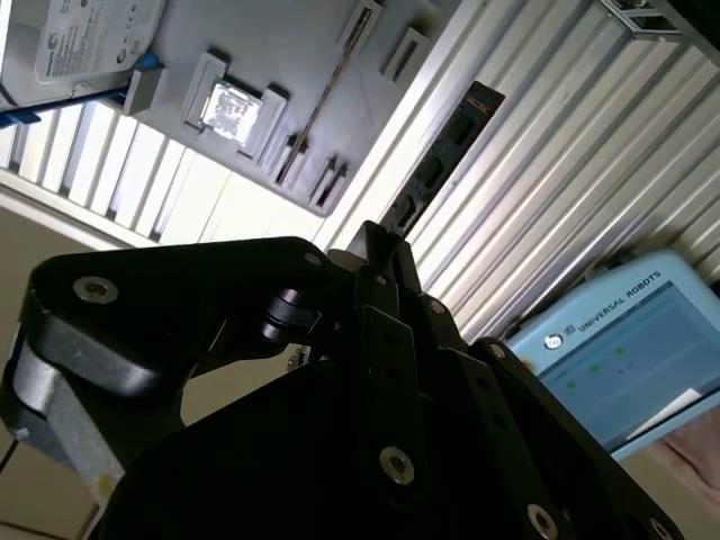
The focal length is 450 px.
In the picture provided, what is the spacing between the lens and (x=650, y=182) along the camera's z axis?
1.215 feet

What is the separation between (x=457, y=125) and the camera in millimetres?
136

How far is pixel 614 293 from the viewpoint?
1.241ft

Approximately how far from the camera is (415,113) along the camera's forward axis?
341 millimetres

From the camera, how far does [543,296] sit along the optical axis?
42.5 cm

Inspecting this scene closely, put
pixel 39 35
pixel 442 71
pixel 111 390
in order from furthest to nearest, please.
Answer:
pixel 442 71 > pixel 39 35 > pixel 111 390

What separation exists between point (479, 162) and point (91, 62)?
27.5cm

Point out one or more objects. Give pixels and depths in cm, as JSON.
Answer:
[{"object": "table", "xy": [585, 147], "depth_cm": 35.4}, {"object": "ram", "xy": [438, 168], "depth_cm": 13.9}]

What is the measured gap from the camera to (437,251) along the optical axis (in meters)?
0.40

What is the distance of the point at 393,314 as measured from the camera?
0.343 ft

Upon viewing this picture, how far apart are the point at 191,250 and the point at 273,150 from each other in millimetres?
272

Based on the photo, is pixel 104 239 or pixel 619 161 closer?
pixel 619 161

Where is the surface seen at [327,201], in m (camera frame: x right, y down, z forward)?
(-0.024, -0.052, 0.347)

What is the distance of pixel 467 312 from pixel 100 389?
1.290 ft

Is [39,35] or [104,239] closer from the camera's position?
[39,35]

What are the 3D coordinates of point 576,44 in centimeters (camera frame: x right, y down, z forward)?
(15.7, -16.2, 31.7)

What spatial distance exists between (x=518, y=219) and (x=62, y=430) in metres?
0.37

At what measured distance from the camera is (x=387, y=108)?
336 millimetres
